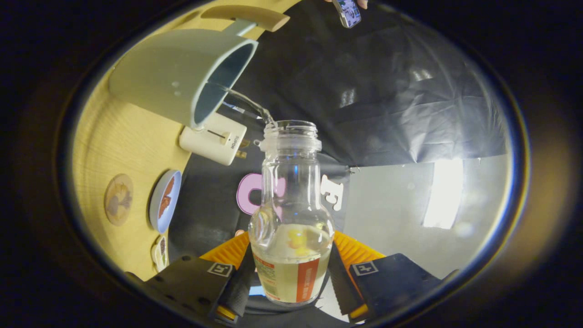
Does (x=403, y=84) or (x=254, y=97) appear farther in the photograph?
(x=254, y=97)

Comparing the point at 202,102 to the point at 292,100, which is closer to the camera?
the point at 202,102

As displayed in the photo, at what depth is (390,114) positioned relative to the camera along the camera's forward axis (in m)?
0.792

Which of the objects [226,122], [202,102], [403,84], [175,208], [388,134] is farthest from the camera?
[388,134]

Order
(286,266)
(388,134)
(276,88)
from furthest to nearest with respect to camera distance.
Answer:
(388,134), (276,88), (286,266)

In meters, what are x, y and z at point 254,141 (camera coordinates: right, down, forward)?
(-0.318, -0.251, 1.109)

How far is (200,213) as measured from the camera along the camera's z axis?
706 mm

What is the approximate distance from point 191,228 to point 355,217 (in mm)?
2000

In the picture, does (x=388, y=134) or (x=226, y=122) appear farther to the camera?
(x=388, y=134)

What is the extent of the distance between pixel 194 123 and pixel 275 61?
788mm

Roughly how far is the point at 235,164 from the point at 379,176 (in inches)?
73.24

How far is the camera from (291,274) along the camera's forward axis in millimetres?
79

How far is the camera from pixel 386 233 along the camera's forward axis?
1615 millimetres

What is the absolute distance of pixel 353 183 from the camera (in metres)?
2.099

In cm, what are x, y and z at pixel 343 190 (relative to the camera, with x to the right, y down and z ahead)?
(59.3, 29.6, 176.5)

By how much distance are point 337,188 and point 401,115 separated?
1174 mm

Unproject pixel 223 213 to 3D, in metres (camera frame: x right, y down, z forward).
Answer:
(-0.435, 0.304, 0.800)

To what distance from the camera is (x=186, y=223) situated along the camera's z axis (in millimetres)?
622

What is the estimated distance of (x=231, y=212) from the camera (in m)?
0.834

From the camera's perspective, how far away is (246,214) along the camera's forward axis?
894mm

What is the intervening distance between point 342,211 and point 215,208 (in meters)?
1.377

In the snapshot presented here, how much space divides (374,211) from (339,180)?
78.9 centimetres

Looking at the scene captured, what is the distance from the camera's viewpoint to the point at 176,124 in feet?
0.913
